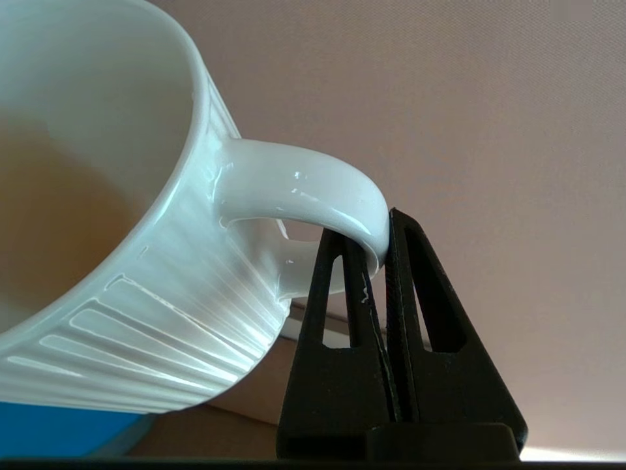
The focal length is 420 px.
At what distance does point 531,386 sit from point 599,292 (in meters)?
0.198

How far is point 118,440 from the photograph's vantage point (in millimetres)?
675

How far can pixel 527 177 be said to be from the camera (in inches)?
11.84

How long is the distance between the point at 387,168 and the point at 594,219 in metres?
0.164

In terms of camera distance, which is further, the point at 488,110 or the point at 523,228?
the point at 523,228

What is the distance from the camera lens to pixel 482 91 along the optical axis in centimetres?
27.0

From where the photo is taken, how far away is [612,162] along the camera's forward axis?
26.9 centimetres

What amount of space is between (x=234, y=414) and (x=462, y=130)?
655mm

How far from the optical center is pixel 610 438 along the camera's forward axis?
0.513 metres

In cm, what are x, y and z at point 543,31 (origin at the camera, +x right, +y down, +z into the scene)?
(13.2, -11.7, 23.1)

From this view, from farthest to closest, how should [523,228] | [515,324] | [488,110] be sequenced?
1. [515,324]
2. [523,228]
3. [488,110]

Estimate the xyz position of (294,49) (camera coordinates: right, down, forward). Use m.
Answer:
(-0.013, -0.132, 0.301)

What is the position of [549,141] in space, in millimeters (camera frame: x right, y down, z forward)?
(161, -64, 275)

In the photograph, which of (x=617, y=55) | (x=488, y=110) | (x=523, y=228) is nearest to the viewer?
(x=617, y=55)

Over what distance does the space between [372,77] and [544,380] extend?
411mm

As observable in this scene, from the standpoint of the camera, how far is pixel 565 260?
1.121 ft

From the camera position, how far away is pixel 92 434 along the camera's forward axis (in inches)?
24.16

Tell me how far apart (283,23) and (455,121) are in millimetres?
137

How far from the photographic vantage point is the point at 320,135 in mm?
345

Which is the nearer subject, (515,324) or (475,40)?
(475,40)

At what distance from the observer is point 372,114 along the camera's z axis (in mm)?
313

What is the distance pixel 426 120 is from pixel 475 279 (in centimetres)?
17.6
